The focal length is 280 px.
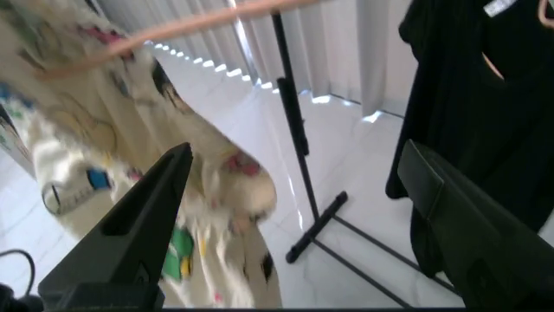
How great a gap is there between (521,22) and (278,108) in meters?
1.581

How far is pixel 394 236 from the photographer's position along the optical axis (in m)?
1.136

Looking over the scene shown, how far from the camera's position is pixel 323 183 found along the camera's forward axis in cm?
138.5

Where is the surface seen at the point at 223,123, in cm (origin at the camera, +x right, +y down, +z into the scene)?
(-34.5, -22.3, 188.2)

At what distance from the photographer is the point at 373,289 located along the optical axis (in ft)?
3.374

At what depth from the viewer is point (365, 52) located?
136.4cm

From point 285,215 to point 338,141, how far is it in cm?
50.7

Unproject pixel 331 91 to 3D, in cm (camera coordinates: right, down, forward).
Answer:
(35.6, -41.2, 176.8)

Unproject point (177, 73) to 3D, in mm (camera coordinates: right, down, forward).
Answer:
(-872, -742, 2483)

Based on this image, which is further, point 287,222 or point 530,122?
point 287,222

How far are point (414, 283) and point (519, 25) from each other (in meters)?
0.975

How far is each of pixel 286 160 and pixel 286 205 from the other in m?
0.283

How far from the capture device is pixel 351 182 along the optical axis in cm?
134.9

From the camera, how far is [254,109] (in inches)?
74.37

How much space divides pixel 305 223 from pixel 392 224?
36.5cm

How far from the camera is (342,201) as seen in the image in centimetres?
128.3

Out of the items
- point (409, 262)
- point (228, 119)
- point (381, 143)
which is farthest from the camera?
point (228, 119)

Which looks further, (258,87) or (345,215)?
(258,87)

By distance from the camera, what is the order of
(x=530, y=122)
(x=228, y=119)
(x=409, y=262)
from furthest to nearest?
(x=228, y=119) → (x=409, y=262) → (x=530, y=122)

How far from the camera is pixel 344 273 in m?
1.088

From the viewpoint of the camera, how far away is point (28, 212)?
5.624 ft

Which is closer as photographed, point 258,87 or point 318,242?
point 318,242

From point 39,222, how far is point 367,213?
183.3 cm
